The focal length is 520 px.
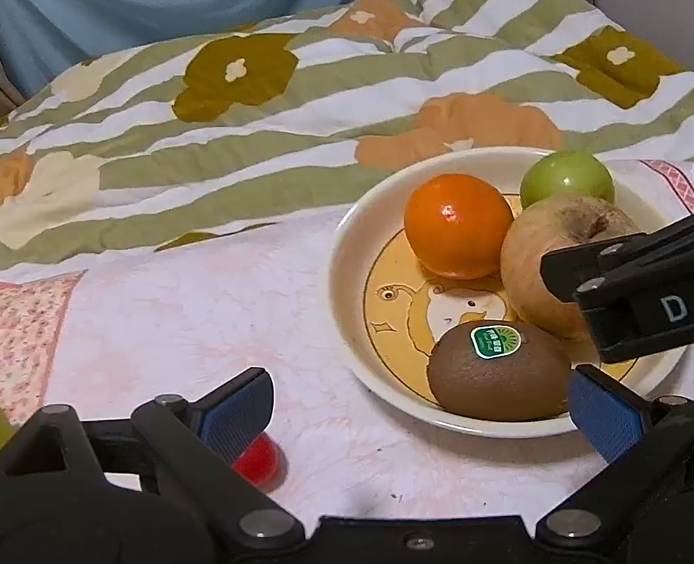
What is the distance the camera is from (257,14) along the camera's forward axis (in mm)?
1344

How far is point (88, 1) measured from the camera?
1215 mm

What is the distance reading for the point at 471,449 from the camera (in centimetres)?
22.9

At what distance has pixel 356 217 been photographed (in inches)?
11.96

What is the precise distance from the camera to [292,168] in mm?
700

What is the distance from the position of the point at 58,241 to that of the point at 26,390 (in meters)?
0.52

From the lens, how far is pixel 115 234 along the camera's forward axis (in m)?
0.74

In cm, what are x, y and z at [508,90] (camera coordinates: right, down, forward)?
(23.8, -28.8, 71.9)

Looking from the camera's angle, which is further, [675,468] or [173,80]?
[173,80]

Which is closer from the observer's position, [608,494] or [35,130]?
[608,494]

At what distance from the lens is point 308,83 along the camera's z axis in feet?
2.64

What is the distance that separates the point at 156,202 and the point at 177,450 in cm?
72.8

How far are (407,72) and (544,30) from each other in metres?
0.34

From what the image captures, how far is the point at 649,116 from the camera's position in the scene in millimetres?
636

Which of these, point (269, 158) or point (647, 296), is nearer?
point (647, 296)

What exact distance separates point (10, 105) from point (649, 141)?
1.61 m

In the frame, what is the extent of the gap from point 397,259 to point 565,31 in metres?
0.80

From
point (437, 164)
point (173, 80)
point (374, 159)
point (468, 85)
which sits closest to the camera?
point (437, 164)

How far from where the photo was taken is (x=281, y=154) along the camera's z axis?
0.74m

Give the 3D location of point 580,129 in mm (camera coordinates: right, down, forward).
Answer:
(322, -212, 650)

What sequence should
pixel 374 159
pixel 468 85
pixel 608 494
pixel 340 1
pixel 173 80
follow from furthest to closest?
pixel 340 1, pixel 173 80, pixel 468 85, pixel 374 159, pixel 608 494

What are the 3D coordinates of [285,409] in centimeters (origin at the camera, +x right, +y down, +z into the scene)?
(-3.3, 6.6, 26.5)

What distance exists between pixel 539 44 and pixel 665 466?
0.99 metres
